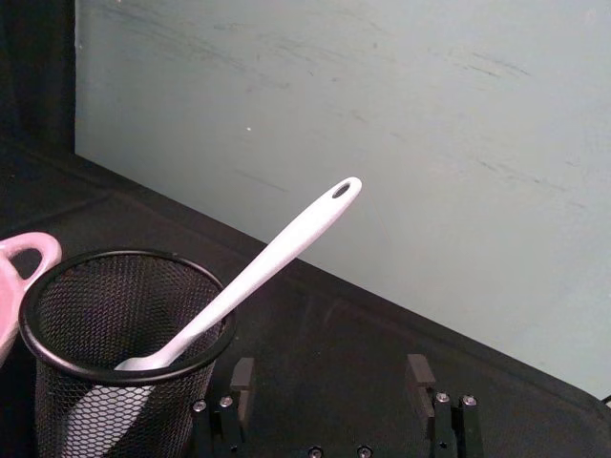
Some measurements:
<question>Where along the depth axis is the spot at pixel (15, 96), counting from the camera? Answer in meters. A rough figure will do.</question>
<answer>0.76 meters.</answer>
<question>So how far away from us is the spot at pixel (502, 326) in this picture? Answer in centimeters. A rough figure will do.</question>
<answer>72 centimeters.</answer>
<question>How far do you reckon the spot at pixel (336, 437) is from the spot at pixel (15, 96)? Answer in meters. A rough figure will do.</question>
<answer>0.89 meters.</answer>
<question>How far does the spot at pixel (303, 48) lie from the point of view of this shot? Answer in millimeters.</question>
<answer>650 millimeters.</answer>
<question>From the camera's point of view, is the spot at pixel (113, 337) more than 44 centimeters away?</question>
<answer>No.</answer>
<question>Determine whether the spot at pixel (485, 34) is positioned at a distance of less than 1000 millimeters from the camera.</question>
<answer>Yes.</answer>
